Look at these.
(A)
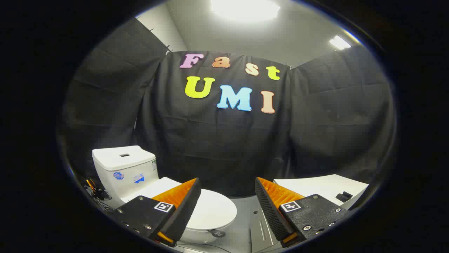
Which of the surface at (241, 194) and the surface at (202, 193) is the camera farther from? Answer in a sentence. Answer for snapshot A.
Depth comparison of the surface at (241, 194) and the surface at (202, 193): the farther is the surface at (241, 194).
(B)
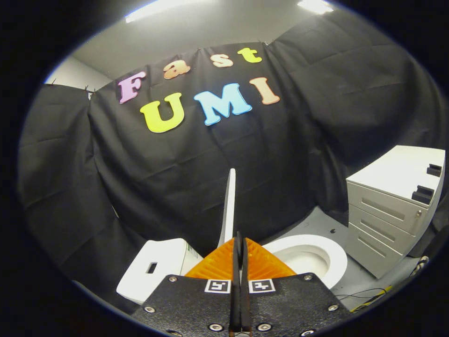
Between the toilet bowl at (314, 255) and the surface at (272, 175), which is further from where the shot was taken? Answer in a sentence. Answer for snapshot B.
Ranking the surface at (272, 175) and the toilet bowl at (314, 255) by depth, the farther comes out as the surface at (272, 175).
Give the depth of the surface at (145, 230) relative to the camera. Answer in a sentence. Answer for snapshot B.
From the lens, the surface at (145, 230) is about 951 mm away.
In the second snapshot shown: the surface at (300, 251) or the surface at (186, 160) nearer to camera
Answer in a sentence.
Between the surface at (300, 251) and the surface at (186, 160), the one that comes first in depth is the surface at (300, 251).
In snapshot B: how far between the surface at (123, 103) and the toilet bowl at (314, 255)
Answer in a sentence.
The direct distance between the surface at (123, 103) and the toilet bowl at (314, 255) works out to 1539 mm.
